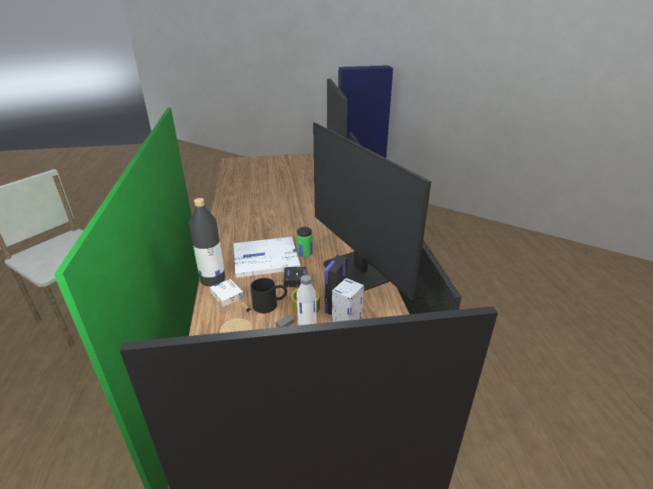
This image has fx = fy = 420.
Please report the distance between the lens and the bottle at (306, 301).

1.22 meters

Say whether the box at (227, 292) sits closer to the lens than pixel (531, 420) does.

yep

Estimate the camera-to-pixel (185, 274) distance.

2.39 meters

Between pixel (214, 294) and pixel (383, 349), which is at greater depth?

pixel (214, 294)

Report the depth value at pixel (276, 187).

2.19 meters

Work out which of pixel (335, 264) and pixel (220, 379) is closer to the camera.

pixel (220, 379)

